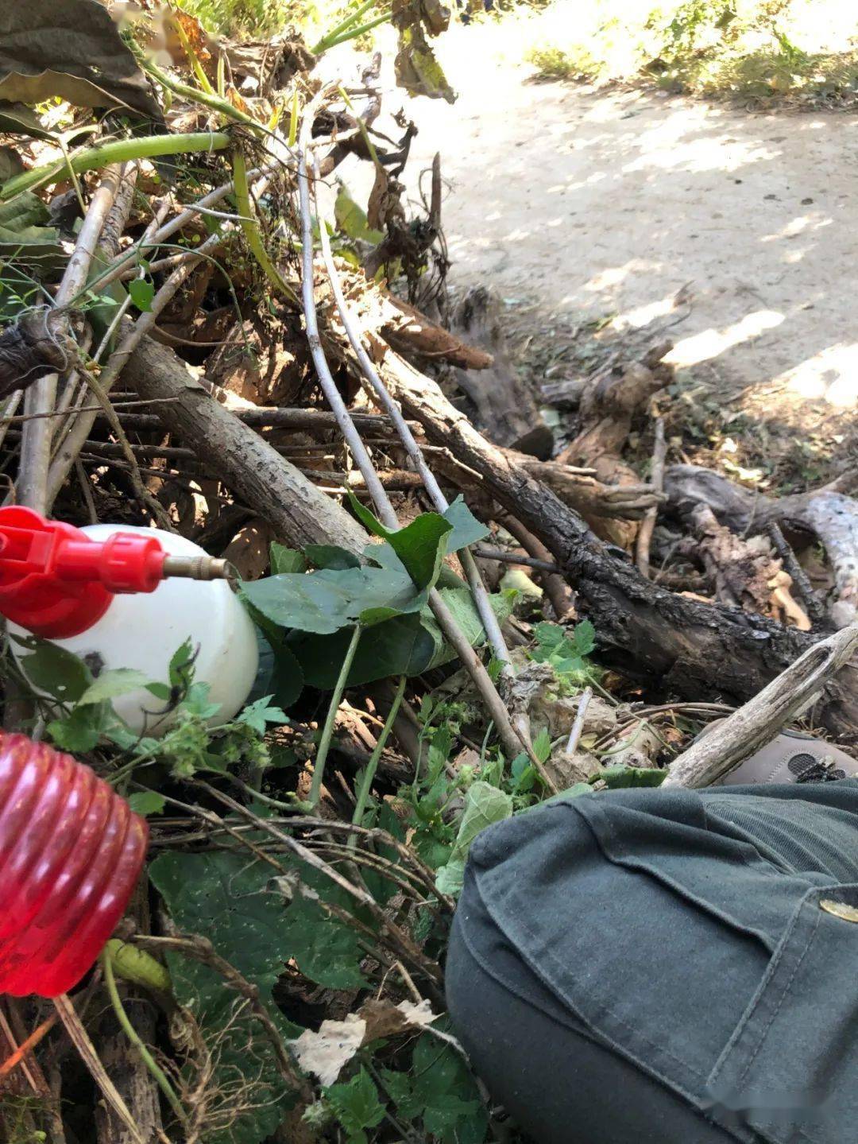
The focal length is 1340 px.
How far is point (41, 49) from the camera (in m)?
1.014
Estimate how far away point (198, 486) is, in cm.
112.4
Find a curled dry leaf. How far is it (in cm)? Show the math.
Location: (355, 1036)
Endpoints: (297, 1060), (429, 1002)
Apparent size = sqrt((429 - 297)**2 + (1060 - 1002)**2) = 144 px
Real size ~ 7.5 cm
Distance from the camera = focal length * real size / apparent size = 1340 * 7.5 / 144 = 69.8 cm
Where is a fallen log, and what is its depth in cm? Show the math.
Location: (239, 453)
Endpoints: (132, 354), (360, 552)
Apparent size = sqrt((360 - 132)**2 + (552 - 354)**2) = 302 px
Real size ~ 22.9 cm
Distance from the camera = focal length * real size / apparent size = 1340 * 22.9 / 302 = 101.6 cm
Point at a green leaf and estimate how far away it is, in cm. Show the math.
Location: (334, 597)
Endpoints: (249, 599), (425, 595)
Apparent size = sqrt((425 - 249)**2 + (599 - 595)**2) = 176 px
Real size ~ 11.1 cm
Distance from the camera = focal length * real size / apparent size = 1340 * 11.1 / 176 = 84.5 cm
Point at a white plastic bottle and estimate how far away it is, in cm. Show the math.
Location: (164, 632)
Endpoints: (9, 625), (256, 659)
Apparent size = sqrt((256 - 9)**2 + (659 - 625)**2) = 249 px
Real size ~ 13.9 cm
Distance from the camera = focal length * real size / apparent size = 1340 * 13.9 / 249 = 74.8 cm
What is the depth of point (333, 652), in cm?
86.8
